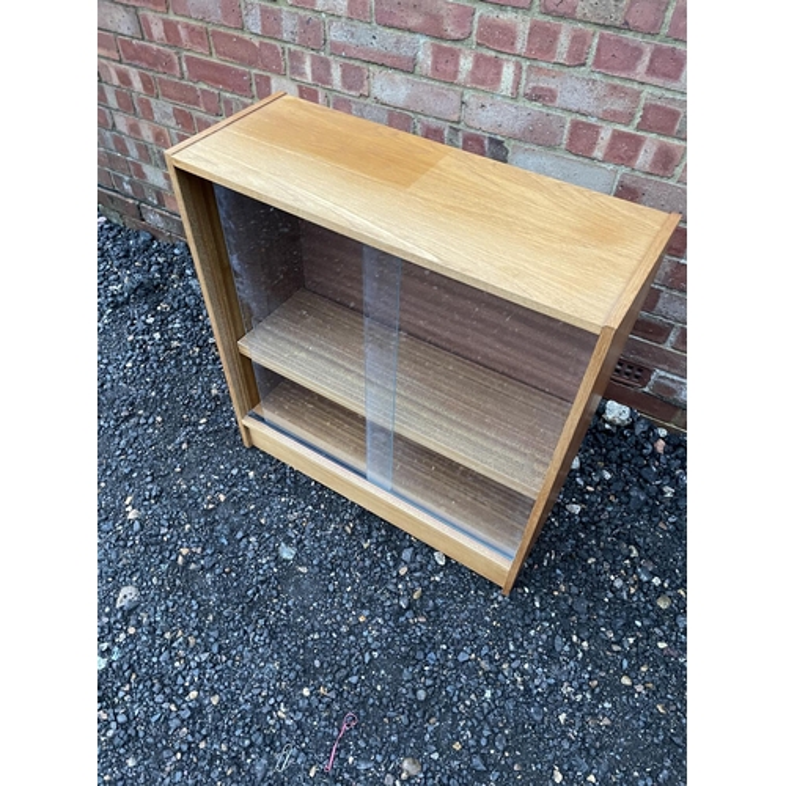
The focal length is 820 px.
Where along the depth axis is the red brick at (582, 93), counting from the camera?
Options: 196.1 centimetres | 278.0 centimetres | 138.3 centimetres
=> 138.3 centimetres
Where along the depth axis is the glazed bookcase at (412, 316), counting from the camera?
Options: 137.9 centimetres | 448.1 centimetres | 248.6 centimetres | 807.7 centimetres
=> 137.9 centimetres
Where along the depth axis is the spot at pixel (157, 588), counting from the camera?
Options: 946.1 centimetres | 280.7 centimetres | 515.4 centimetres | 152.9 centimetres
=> 152.9 centimetres
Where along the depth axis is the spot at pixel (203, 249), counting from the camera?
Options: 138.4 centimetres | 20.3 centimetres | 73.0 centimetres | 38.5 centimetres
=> 138.4 centimetres
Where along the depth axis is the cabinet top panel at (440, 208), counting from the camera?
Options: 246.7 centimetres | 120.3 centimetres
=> 120.3 centimetres
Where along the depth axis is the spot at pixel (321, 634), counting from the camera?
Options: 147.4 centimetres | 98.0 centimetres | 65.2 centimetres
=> 147.4 centimetres
